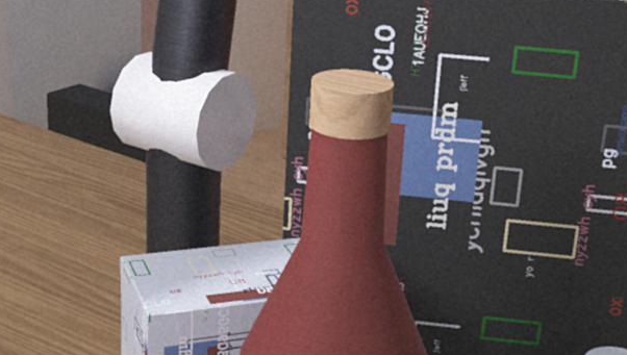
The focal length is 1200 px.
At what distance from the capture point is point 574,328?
632 mm

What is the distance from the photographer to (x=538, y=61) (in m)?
0.583

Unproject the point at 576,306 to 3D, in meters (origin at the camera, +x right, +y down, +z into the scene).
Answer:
(0.139, 0.068, 0.627)

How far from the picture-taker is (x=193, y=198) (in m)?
0.725

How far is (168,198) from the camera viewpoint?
2.379 ft

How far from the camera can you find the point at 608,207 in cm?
60.5

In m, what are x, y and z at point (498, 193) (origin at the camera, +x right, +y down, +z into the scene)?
(0.095, 0.008, 0.610)

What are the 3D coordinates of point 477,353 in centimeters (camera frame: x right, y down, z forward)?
(8.9, 9.5, 64.5)

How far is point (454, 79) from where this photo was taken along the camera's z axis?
59.2 centimetres

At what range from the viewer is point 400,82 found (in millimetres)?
596

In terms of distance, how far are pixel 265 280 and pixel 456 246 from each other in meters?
0.123

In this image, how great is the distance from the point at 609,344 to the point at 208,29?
287 mm

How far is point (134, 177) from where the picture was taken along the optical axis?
1.142 metres

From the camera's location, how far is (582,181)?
602 mm
